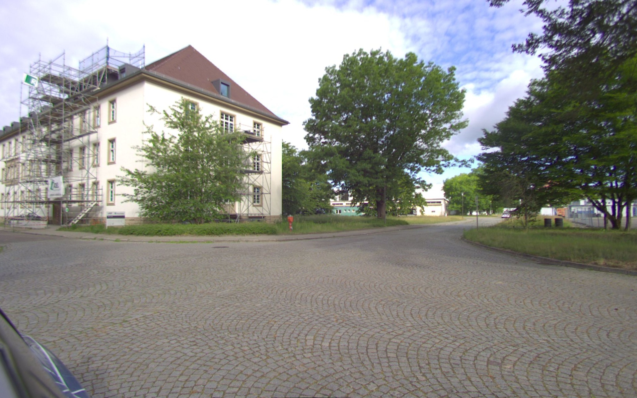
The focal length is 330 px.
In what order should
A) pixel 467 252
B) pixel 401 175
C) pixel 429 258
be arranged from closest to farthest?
pixel 429 258, pixel 467 252, pixel 401 175

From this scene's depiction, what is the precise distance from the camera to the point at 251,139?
102 feet

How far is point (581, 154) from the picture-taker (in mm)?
21525

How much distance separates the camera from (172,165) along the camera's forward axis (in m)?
23.1

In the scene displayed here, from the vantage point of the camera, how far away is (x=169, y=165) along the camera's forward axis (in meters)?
23.5

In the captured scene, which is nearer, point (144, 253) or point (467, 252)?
point (144, 253)

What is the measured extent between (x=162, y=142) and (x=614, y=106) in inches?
1119

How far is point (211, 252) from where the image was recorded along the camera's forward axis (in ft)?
39.9

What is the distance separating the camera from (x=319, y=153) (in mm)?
31158

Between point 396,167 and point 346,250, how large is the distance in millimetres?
22464

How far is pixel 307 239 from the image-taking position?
19959 millimetres

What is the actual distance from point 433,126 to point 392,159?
16.8 feet

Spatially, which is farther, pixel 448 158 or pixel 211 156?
pixel 448 158

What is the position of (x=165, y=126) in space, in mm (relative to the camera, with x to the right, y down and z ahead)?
(-10753, -5043, 23964)

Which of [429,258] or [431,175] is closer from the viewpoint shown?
[429,258]

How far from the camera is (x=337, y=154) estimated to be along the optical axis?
27.6m

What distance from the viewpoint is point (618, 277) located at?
25.4 feet

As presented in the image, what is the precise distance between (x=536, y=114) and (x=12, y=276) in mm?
29079

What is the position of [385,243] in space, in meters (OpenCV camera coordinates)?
(3.48, 2.17, 16.08)

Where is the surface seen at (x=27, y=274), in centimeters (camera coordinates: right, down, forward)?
(-673, 175, 778)

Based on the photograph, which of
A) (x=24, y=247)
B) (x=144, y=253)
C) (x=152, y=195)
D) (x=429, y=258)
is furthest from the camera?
(x=152, y=195)

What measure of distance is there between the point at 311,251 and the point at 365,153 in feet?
80.2

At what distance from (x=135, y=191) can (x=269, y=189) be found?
1705 centimetres
